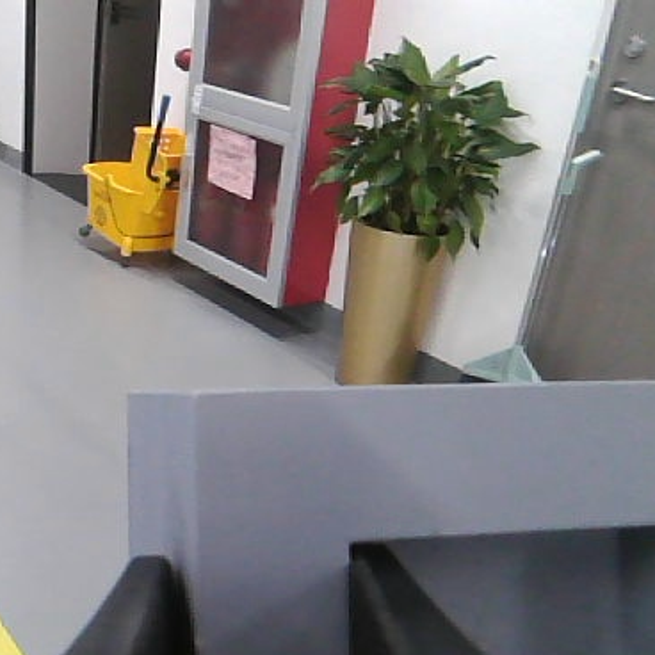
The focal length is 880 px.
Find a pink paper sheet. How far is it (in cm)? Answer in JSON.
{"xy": [234, 162], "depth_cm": 322.7}
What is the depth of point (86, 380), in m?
2.645
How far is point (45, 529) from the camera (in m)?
1.916
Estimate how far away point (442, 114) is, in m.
2.454
